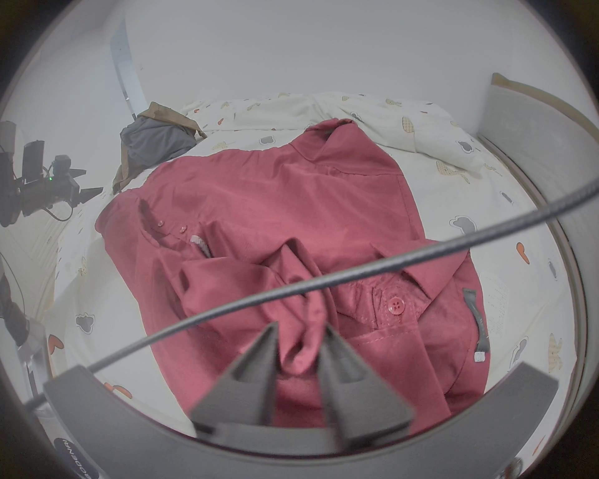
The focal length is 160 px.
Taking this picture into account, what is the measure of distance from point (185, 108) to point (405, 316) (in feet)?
5.093

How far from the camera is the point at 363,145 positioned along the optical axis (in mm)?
219

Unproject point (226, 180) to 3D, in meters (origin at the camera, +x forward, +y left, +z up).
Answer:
(0.260, 0.127, 0.103)

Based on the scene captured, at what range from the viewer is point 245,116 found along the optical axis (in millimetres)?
533

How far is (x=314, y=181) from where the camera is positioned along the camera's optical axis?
212 mm

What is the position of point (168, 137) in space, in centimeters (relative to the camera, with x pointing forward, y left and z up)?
(42.3, 47.2, 37.0)

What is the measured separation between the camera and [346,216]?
16.5cm

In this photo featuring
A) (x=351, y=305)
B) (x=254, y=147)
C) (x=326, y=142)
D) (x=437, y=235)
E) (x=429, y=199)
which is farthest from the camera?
(x=254, y=147)

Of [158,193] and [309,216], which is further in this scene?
[158,193]

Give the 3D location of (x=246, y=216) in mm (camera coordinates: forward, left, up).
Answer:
(188, 63, 27)

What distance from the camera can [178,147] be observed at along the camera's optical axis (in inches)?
17.91

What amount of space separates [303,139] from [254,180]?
12.4 centimetres

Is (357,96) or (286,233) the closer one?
(286,233)

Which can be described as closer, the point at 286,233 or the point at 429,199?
the point at 286,233

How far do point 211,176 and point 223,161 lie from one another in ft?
0.194

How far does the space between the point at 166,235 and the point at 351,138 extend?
30.8cm

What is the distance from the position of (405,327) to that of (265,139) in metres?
0.463

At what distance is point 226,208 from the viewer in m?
0.204

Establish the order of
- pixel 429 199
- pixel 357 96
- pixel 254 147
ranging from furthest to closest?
1. pixel 357 96
2. pixel 254 147
3. pixel 429 199

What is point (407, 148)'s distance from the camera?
0.294m

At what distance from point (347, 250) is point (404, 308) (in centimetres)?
6.4

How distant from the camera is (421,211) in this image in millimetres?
180

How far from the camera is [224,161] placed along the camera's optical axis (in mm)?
308
